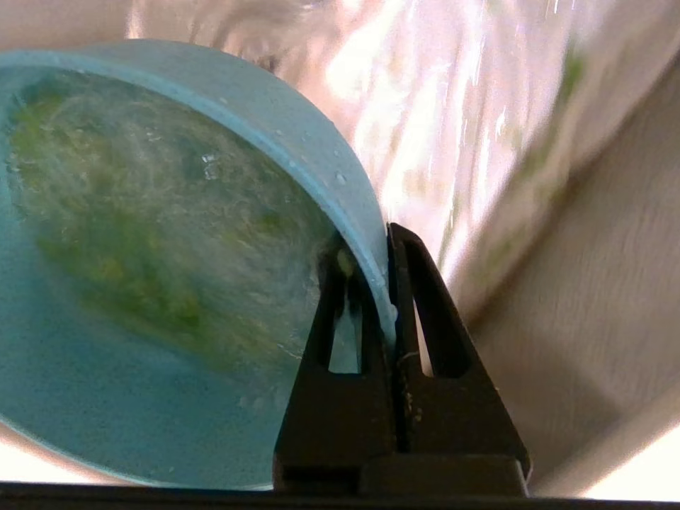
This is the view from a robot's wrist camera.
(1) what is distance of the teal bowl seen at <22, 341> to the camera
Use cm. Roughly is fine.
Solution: 14 centimeters
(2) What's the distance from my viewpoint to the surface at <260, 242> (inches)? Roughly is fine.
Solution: 6 inches
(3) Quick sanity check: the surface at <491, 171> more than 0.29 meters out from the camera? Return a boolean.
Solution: true
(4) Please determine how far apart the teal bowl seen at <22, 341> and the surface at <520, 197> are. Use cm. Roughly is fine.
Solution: 34 centimeters
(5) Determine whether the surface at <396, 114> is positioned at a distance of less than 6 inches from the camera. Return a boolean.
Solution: false
